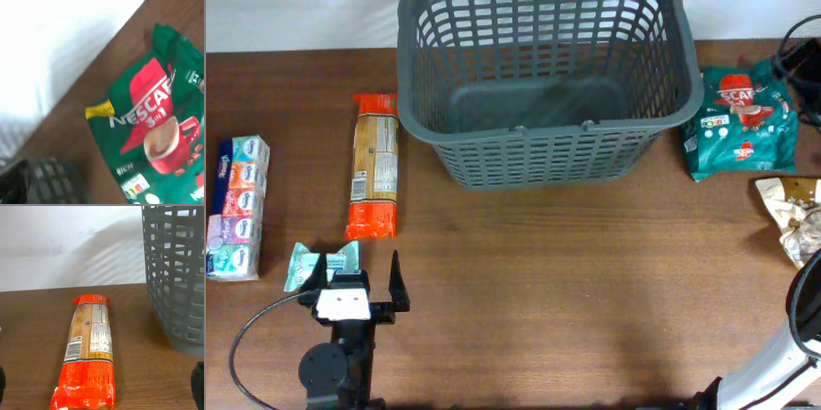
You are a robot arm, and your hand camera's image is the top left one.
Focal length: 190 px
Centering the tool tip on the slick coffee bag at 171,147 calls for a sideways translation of 5.0 centimeters right.
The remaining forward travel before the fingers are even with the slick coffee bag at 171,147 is 8.4 centimeters.
